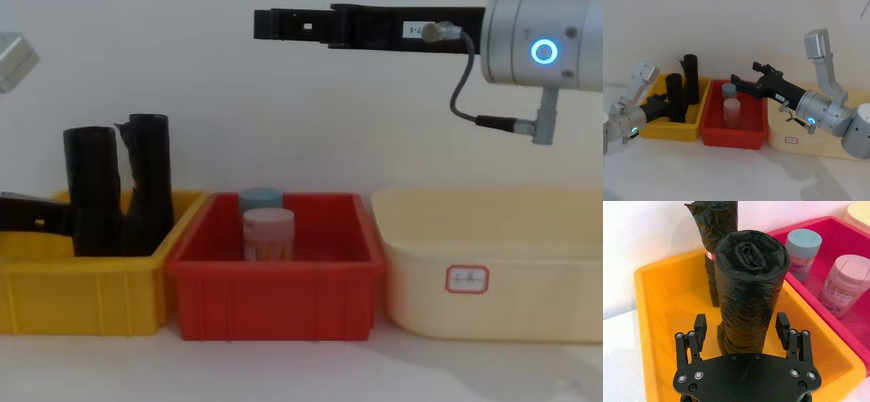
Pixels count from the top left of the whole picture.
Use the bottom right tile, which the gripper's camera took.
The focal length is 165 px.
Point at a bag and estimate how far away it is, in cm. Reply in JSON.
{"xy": [751, 284], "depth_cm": 8.2}
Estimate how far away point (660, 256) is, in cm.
24.8
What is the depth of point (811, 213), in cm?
30.6
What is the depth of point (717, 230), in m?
0.180
